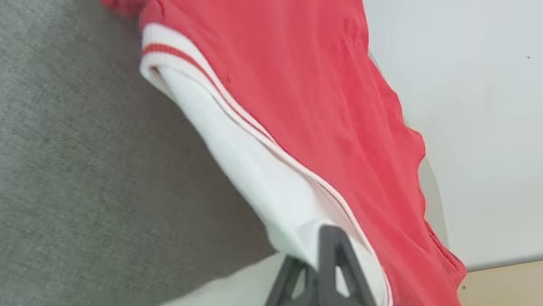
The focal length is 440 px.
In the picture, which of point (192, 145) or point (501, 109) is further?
point (501, 109)

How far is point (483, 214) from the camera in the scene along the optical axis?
1067 mm

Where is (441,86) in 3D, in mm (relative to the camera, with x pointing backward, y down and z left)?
(-781, -119, -305)

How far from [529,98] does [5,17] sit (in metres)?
0.839

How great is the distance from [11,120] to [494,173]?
98.8 centimetres

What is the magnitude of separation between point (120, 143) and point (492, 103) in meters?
0.774

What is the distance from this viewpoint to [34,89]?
0.168 metres

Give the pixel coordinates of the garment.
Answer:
(275, 66)

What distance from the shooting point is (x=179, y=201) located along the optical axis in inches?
8.40

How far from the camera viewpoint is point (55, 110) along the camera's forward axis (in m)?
0.173

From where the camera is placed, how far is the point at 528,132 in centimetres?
84.2

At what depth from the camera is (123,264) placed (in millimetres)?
179

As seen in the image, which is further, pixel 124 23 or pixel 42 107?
pixel 124 23

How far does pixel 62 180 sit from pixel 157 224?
0.046m

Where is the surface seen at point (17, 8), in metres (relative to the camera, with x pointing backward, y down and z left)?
(-0.172, -0.051, 0.090)

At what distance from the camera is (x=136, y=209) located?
191mm

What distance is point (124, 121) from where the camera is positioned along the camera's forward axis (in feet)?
0.653

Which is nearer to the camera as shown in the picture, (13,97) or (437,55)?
(13,97)
